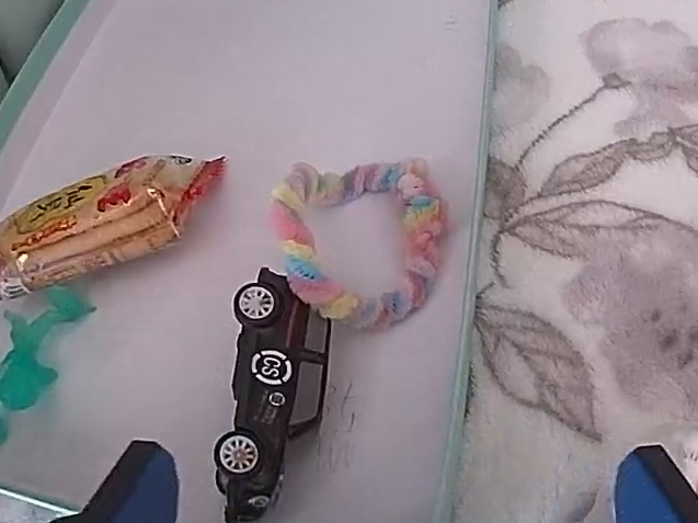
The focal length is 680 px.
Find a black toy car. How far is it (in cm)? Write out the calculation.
Location: (275, 394)
Edge pixels: (232, 395), (321, 407)
Size in pixels = √((321 - 232)² + (407 - 395)²) = 90 px
True size ≈ 2.5 cm
Depth = focal length · true size / size in pixels = 680 · 2.5 / 90 = 18.9 cm
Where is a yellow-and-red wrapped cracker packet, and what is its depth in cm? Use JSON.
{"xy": [94, 224], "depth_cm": 22.3}
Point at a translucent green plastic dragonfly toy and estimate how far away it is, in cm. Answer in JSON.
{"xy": [23, 361], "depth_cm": 21.6}
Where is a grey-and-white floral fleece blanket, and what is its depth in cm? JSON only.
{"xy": [653, 109], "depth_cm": 24.0}
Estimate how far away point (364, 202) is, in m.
0.24
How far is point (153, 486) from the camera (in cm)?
9.8
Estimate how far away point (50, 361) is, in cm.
23.8
